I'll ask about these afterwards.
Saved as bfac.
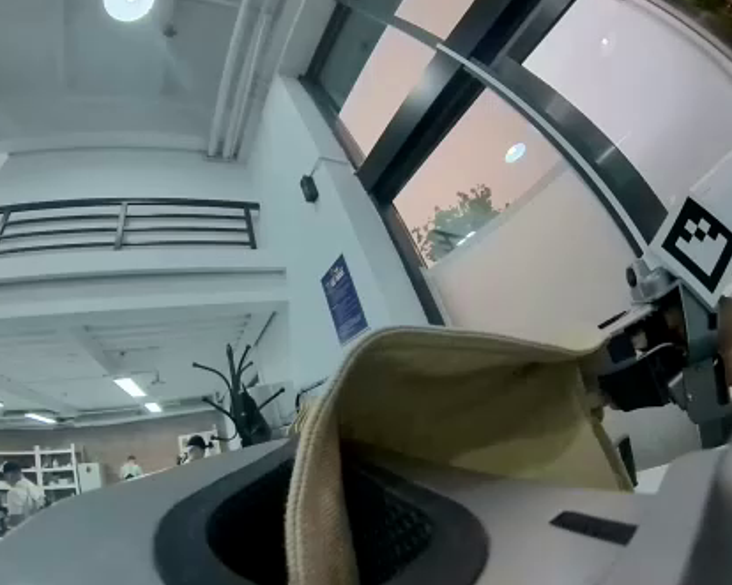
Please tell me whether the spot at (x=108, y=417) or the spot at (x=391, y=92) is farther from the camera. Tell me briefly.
the spot at (x=108, y=417)
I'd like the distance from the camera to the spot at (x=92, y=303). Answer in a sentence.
I'd estimate 1.26 metres.
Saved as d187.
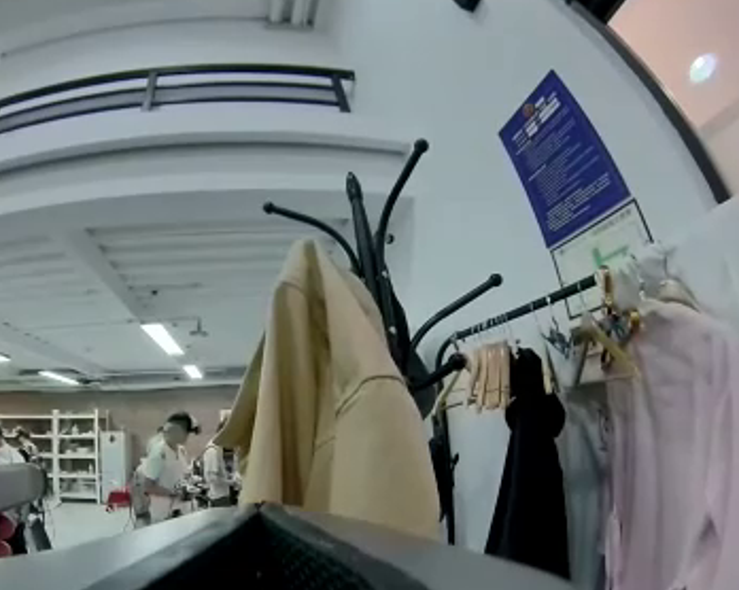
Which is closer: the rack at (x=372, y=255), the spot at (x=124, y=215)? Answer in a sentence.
The rack at (x=372, y=255) sits closer.
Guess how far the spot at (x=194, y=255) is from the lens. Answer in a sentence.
That's 2.24 metres.
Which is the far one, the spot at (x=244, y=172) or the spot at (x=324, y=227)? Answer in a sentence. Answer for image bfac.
That would be the spot at (x=244, y=172).
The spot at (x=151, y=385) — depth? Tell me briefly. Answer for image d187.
Depth: 4.37 metres.
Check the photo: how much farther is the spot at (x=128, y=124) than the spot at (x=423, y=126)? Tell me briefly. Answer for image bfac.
About 0.78 metres.
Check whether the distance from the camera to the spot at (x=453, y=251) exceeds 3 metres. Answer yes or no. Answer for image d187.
No.
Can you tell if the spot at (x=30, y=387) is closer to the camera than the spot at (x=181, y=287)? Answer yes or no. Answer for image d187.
No.
